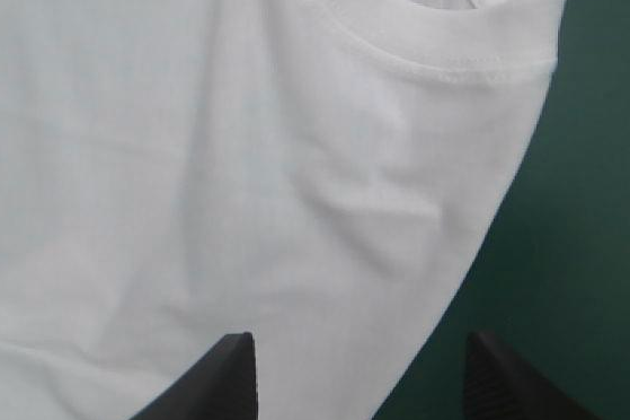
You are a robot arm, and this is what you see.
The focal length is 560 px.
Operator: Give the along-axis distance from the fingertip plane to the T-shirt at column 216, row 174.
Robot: 10.3cm
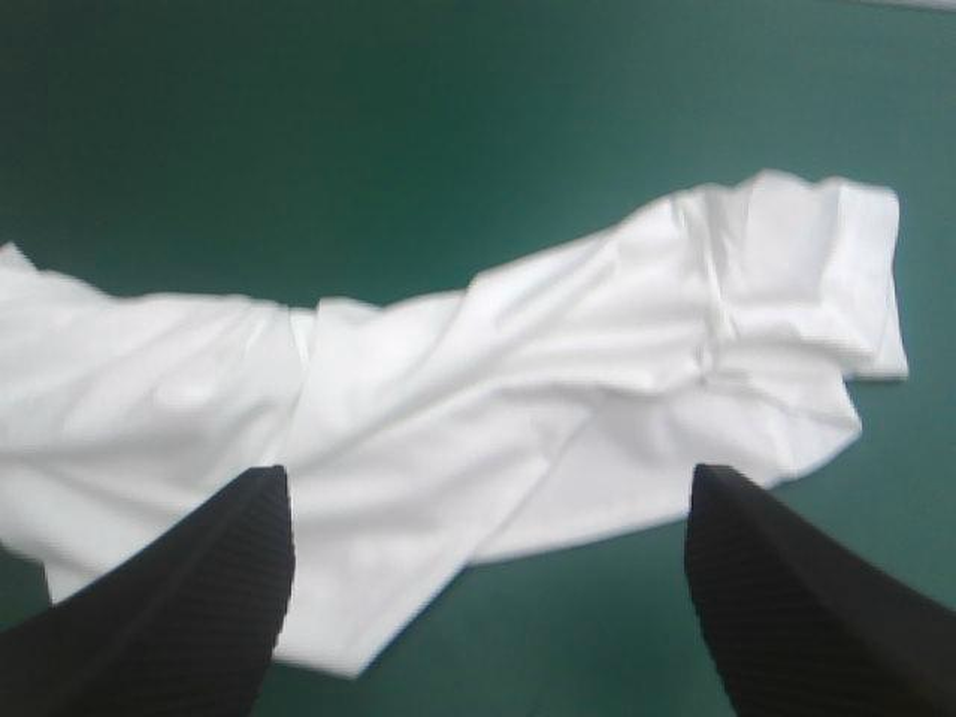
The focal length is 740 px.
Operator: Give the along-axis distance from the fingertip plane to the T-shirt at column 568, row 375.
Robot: 20.7cm
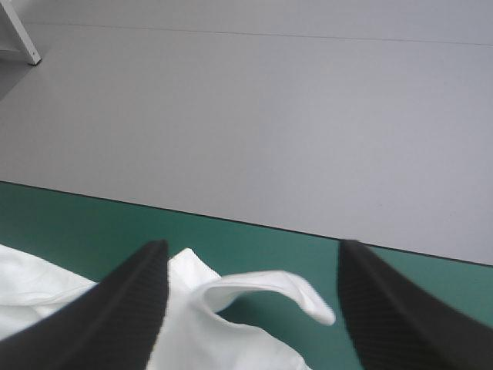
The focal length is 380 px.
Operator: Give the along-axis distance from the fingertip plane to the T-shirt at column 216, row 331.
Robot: 13.5cm
